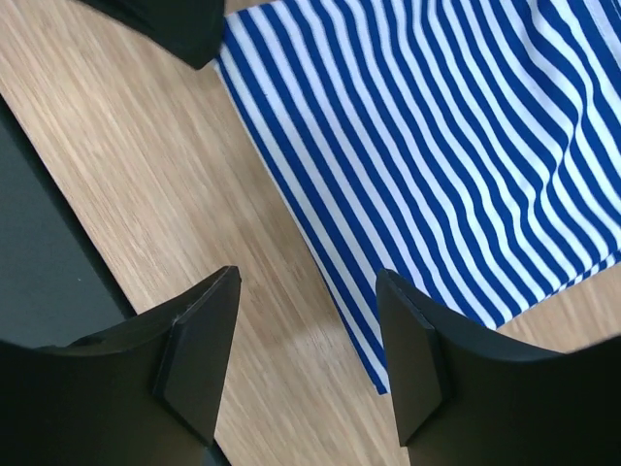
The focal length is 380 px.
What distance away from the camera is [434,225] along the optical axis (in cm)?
18.8

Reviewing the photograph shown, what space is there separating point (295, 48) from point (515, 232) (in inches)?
5.56

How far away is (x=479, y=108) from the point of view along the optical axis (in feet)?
0.606

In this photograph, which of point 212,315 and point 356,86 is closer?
point 212,315

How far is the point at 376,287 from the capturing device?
0.156 metres

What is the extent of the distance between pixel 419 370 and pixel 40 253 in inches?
6.68

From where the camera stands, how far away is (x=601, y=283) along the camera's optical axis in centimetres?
21.3

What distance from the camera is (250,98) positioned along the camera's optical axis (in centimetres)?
16.7

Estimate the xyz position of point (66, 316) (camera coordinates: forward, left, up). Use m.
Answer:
(0.172, 0.113, -0.038)

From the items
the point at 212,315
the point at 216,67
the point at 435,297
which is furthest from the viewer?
the point at 435,297

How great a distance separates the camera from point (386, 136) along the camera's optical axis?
180 millimetres

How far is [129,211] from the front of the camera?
0.175m

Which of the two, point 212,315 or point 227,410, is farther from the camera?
point 227,410

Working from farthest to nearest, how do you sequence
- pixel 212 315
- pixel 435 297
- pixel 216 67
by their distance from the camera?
pixel 435 297 > pixel 216 67 > pixel 212 315

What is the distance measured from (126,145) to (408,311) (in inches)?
5.76

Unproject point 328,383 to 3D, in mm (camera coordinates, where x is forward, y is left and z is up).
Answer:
(193, -8, -77)

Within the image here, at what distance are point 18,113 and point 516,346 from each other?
0.208m

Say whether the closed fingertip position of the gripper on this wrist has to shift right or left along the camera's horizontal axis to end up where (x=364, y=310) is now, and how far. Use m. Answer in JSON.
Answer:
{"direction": "right", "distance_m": 0.029}

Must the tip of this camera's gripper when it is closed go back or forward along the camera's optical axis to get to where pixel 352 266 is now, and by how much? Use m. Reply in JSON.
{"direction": "forward", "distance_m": 0.035}

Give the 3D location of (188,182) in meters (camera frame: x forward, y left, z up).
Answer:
(0.178, 0.058, 0.024)

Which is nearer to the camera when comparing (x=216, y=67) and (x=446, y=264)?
(x=216, y=67)

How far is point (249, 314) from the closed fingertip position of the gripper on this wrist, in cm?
5.1

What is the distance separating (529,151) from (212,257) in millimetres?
164

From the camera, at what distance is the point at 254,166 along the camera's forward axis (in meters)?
0.182

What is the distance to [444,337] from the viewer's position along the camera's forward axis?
0.080 meters

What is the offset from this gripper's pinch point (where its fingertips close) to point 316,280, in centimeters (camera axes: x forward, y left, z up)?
(4.0, -0.5, -0.6)

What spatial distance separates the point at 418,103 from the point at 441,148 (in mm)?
24
